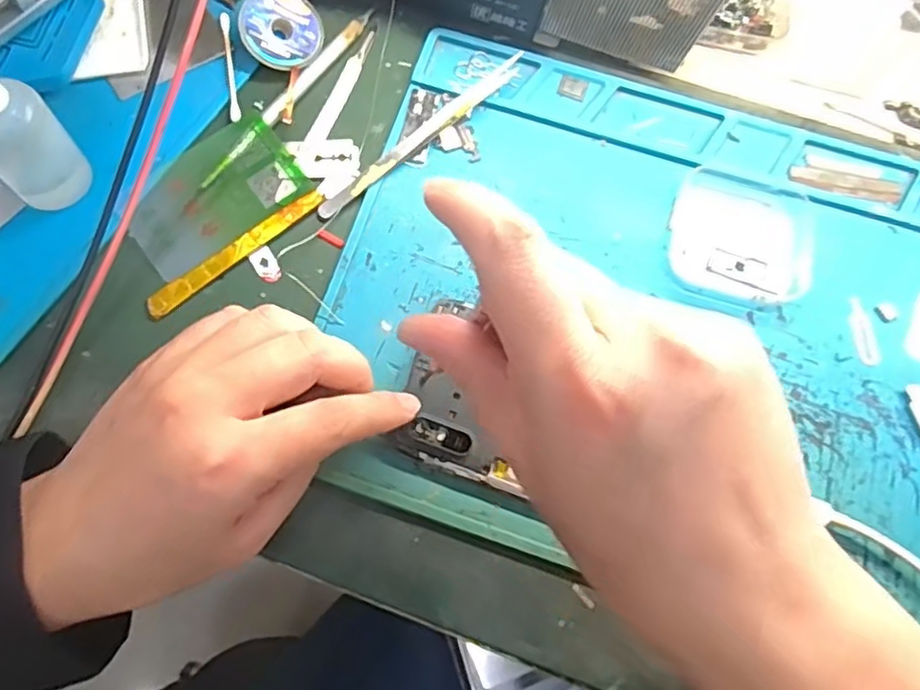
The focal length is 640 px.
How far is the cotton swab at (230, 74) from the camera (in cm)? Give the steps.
Endpoints: (223, 10), (235, 122)
Actual size ≈ 6.1 cm
Apparent size = √((235 - 223)² + (122 - 10)²) = 113 px
Depth = focal length · actual size / apparent size = 640 · 6.1 / 113 = 34.5 cm
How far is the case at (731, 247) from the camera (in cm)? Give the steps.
Endpoints: (668, 238), (813, 238)
Actual size ≈ 7.2 cm
Apparent size = 813 - 668 = 145 px
Depth = focal length · actual size / apparent size = 640 · 7.2 / 145 = 31.8 cm
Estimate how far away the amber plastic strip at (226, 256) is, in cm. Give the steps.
Endpoints: (148, 313), (320, 192)
Actual size ≈ 10.1 cm
Apparent size = √((320 - 148)² + (313 - 192)²) = 210 px
Depth = focal length · actual size / apparent size = 640 · 10.1 / 210 = 30.8 cm
